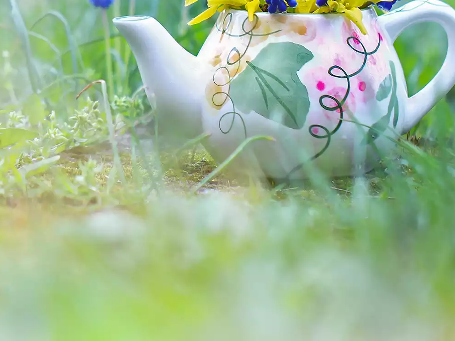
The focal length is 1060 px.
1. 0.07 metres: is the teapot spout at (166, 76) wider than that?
no
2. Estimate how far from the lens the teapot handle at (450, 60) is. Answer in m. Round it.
0.57 metres
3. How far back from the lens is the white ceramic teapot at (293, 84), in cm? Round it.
53 centimetres
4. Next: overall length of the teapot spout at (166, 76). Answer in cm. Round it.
7 centimetres
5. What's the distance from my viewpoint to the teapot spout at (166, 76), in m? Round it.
0.56 metres
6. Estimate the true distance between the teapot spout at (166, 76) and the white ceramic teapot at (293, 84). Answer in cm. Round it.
7 centimetres
